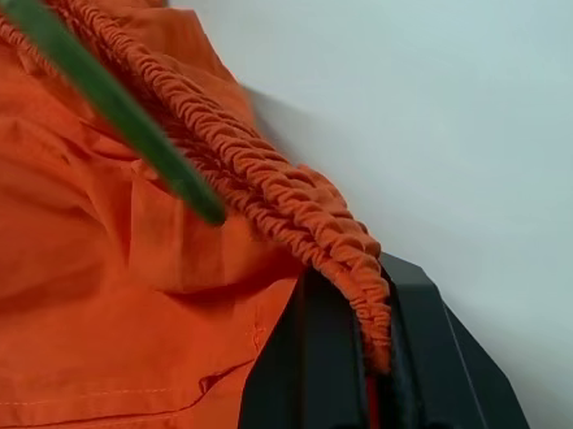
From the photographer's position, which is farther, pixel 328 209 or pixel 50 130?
pixel 50 130

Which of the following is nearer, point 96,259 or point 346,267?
point 346,267

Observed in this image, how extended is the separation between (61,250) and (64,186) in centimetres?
2.2

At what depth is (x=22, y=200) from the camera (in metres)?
0.174

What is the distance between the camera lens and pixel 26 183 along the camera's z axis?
0.577ft

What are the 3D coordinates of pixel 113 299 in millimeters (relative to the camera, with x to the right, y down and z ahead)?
(-53, 26, 159)

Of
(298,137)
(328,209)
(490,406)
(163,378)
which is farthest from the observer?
(298,137)

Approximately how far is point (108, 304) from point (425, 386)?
122mm

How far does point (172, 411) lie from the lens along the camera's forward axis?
0.140 metres

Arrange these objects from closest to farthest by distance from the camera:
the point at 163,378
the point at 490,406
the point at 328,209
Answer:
the point at 490,406
the point at 328,209
the point at 163,378

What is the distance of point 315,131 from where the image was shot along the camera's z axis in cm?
19.3

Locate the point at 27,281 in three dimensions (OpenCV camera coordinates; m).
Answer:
(-0.082, 0.021, 0.165)

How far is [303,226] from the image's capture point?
7.9 cm

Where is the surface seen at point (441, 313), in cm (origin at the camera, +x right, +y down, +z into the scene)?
(2.1, 1.3, 6.8)

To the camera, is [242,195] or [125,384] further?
[125,384]

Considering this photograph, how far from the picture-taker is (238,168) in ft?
0.278

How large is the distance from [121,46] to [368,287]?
0.072 m

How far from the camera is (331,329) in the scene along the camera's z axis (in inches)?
2.57

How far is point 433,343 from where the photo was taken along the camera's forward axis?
6.4 cm

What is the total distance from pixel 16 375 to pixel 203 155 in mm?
108

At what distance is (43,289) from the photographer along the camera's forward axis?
0.164m

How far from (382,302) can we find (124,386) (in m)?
0.104
